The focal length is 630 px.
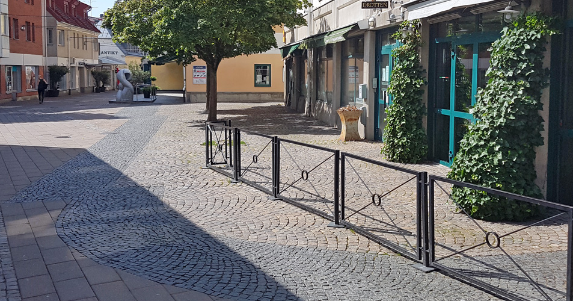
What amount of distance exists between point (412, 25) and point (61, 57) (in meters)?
44.5

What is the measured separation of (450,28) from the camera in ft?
35.6

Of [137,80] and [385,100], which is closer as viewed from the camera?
[385,100]

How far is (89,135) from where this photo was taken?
715 inches

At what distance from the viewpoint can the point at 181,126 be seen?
20.9 m

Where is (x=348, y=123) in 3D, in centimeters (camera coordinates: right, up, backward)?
(148, 66, -1514)

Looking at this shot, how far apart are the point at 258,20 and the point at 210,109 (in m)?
4.09

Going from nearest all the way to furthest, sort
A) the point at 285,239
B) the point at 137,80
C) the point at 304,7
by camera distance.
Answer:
1. the point at 285,239
2. the point at 304,7
3. the point at 137,80

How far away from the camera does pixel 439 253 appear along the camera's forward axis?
5860mm

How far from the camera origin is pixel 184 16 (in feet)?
61.6

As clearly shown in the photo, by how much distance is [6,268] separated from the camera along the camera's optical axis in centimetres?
583

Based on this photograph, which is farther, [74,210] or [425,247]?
[74,210]

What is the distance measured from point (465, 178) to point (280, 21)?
14.3m

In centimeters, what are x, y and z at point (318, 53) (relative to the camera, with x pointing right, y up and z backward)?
(116, 350, -2296)

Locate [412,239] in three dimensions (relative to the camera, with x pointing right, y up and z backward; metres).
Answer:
(1.27, -0.90, -6.33)

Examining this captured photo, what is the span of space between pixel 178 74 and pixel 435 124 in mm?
54210

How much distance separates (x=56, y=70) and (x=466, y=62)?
139 ft

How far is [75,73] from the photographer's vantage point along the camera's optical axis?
55448 millimetres

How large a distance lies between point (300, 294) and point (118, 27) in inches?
706

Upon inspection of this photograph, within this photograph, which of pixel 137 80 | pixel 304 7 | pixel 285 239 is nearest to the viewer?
pixel 285 239

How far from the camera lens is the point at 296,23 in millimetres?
21412

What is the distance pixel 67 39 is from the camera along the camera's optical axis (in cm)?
5274

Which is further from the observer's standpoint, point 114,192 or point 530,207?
point 114,192
